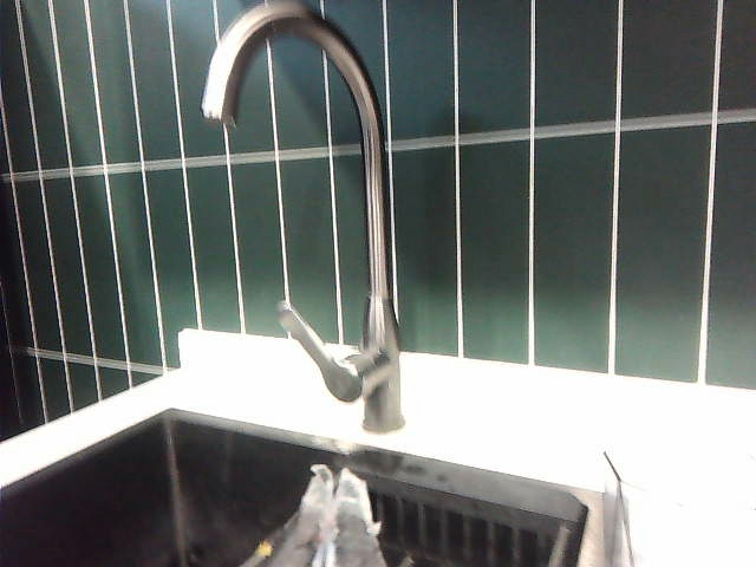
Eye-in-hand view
> What's the approach distance from the fingertips to the faucet at column 376, row 235? In mm, please.
408 millimeters
